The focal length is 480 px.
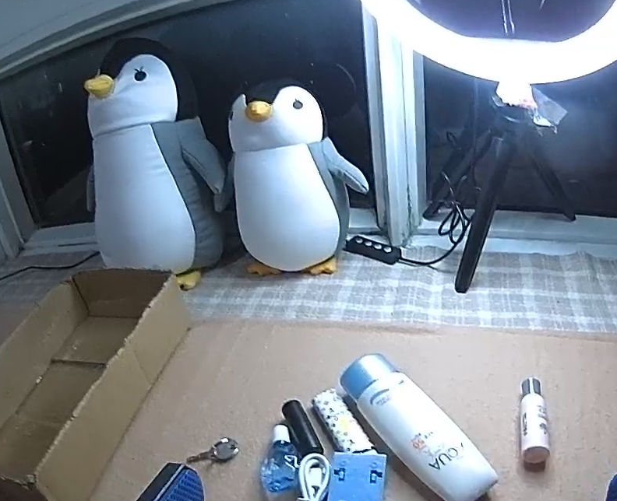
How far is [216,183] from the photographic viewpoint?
539 mm

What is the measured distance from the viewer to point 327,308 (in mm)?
493

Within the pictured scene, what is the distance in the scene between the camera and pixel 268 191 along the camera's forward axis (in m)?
0.506

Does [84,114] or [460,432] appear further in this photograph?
[84,114]

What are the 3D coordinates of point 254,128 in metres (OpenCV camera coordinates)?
(-0.059, -0.127, 0.491)

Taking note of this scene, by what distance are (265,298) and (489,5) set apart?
0.401 meters

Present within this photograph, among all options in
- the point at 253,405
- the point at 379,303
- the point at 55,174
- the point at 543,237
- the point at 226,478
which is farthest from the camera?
the point at 55,174

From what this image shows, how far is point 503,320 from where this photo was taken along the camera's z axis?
0.430 metres

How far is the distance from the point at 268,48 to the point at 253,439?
442 millimetres

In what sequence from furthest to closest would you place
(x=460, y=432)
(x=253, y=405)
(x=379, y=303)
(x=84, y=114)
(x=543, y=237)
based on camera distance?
(x=84, y=114) → (x=543, y=237) → (x=379, y=303) → (x=253, y=405) → (x=460, y=432)

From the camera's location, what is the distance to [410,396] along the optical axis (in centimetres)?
33.2

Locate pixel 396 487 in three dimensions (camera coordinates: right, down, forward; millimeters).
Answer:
(57, 161, 295)

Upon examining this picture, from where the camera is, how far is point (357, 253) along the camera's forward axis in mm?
578

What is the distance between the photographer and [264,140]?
19.41 inches

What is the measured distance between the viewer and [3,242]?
30.54 inches

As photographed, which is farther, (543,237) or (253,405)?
(543,237)

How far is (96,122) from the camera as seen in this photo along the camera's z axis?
52.3 centimetres

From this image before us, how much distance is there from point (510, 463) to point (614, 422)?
0.316ft

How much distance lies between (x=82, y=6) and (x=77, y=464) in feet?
1.723

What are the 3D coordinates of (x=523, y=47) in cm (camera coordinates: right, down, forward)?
(17.2, -18.1, 35.6)

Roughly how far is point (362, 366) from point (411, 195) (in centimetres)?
26.4

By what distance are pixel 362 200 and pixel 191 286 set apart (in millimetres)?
244

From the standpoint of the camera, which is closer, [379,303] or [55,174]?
[379,303]
